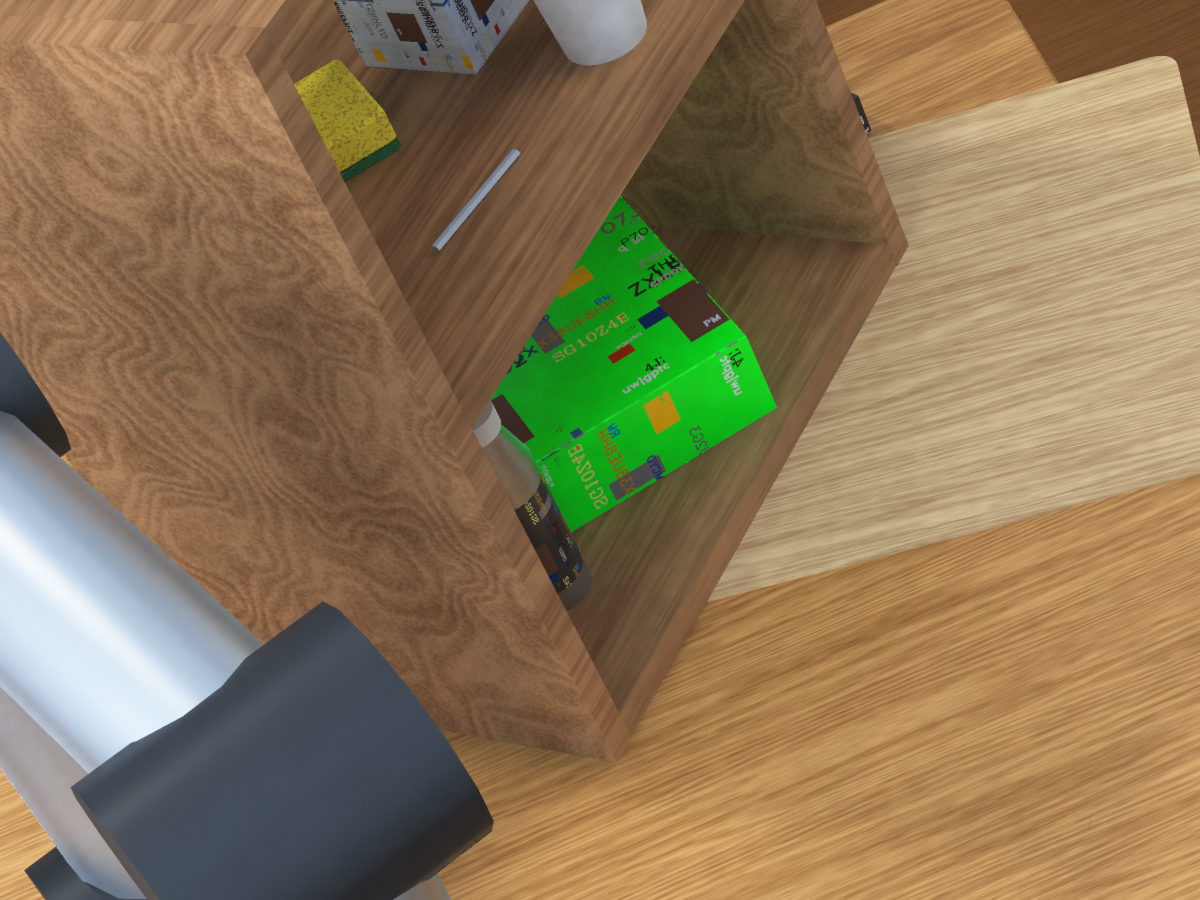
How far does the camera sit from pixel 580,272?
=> 1.98 m
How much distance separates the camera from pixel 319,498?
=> 1.74 m
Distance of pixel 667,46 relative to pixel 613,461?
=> 0.24 m
